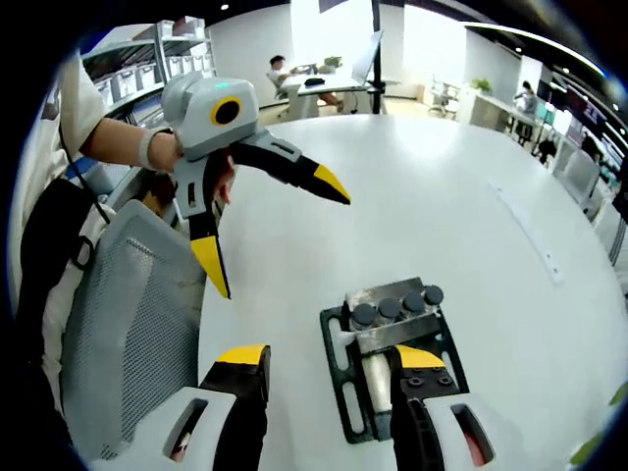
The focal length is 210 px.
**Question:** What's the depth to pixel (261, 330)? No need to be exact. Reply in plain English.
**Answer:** It's roughly 0.22 meters from the lens.

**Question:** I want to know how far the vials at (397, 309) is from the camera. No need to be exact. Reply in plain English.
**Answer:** I'd say 0.17 meters.

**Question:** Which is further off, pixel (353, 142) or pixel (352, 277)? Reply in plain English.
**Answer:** Pixel (353, 142) is farther.

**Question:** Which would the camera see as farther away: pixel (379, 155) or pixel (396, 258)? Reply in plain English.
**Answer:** Looks like pixel (379, 155).

